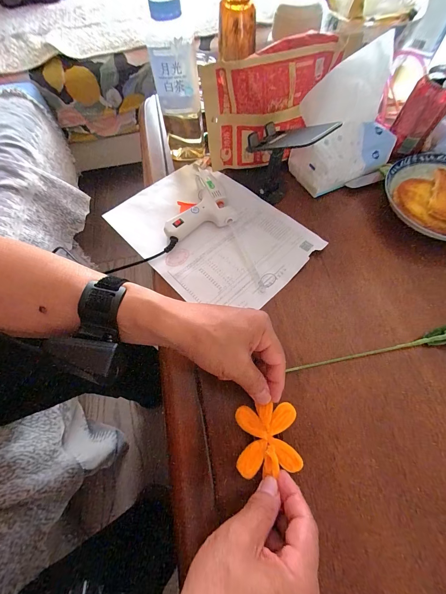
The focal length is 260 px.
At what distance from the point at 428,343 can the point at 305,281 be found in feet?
0.527

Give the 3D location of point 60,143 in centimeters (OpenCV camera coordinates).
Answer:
(-48.8, -46.2, 78.3)

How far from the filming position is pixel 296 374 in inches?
12.00

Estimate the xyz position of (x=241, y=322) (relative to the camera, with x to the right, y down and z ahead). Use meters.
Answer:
(0.017, 0.024, 0.246)

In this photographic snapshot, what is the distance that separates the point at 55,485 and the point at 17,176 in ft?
1.957

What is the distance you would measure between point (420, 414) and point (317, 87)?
0.449 m

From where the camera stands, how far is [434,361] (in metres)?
0.308

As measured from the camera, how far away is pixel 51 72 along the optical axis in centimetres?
74.6

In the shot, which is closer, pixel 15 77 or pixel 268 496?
pixel 268 496

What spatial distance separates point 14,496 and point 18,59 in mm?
1074

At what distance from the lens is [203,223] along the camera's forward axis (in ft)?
1.334

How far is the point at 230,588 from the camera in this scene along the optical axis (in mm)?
168

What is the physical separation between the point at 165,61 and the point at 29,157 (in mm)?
448

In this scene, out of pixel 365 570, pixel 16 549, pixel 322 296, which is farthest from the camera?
pixel 16 549

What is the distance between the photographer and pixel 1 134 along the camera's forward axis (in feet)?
1.924

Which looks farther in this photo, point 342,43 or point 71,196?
point 71,196

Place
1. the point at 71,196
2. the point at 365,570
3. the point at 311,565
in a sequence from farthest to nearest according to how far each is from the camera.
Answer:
the point at 71,196
the point at 365,570
the point at 311,565

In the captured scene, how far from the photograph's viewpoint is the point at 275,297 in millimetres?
353

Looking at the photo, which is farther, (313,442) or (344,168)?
(344,168)

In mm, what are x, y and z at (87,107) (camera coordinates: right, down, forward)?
(-439, -613, 843)

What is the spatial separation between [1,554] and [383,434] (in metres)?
0.536

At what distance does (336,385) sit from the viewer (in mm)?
301

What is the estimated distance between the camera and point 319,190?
430 millimetres
